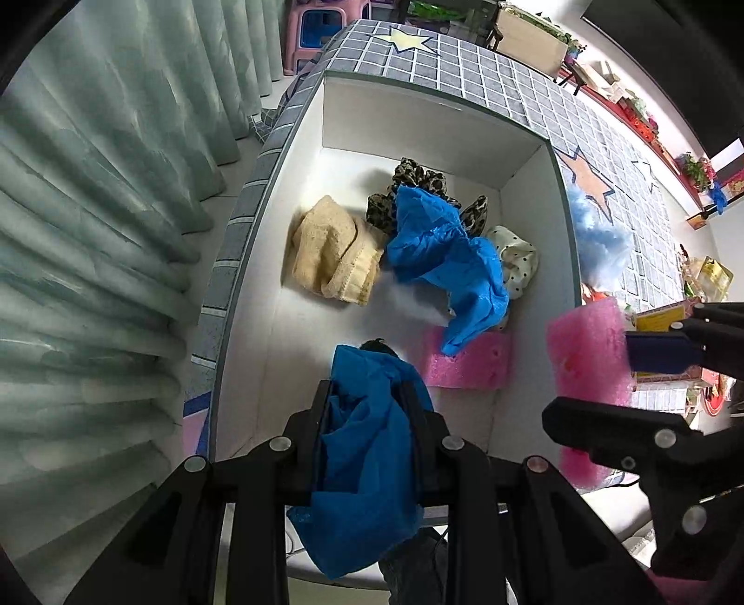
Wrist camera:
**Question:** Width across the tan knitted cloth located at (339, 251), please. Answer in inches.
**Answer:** 2.6 inches wide.

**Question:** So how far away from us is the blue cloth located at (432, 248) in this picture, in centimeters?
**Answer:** Around 20.0 centimeters.

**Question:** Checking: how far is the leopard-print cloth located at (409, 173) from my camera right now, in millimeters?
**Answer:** I'd estimate 213 millimeters.

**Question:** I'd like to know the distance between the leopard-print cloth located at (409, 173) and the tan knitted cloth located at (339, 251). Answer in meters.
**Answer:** Best guess: 0.093 meters.

